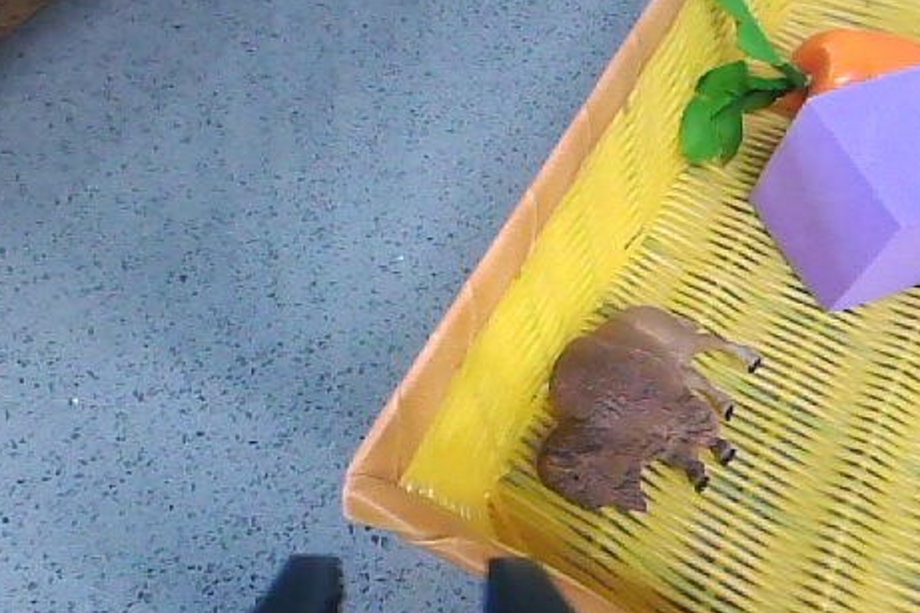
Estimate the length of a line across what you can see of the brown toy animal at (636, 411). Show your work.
Real span ≈ 5.6 cm
Opposite edges: (549, 389), (721, 434)
Apparent span = √((721 - 549)² + (434 - 389)²) = 178 px
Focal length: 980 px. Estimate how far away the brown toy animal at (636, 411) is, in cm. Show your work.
Depth = focal length · real span / apparent span = 980 · 5.6 / 178 = 30.8 cm
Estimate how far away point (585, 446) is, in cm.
30.8
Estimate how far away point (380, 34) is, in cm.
44.5
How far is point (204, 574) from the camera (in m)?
0.317
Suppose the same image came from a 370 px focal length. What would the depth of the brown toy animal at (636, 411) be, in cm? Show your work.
Depth = focal length · real span / apparent span = 370 · 5.6 / 178 = 11.6 cm
